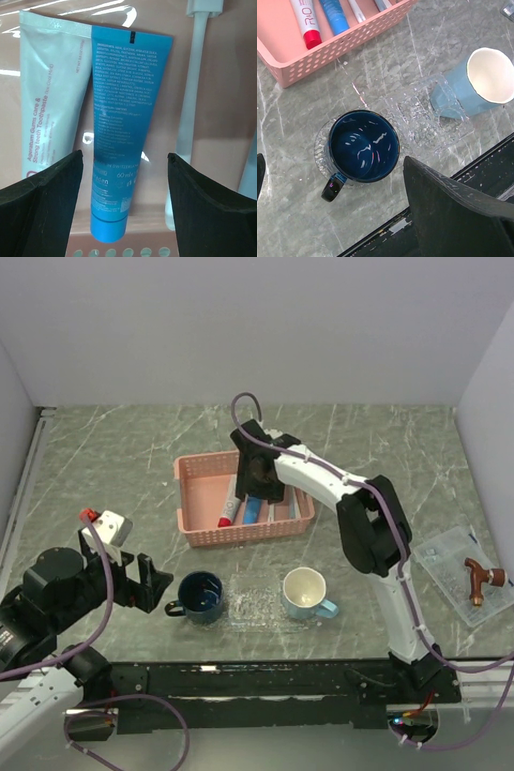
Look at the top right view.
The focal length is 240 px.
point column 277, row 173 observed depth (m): 0.33
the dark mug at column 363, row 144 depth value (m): 0.37
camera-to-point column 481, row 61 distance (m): 0.38
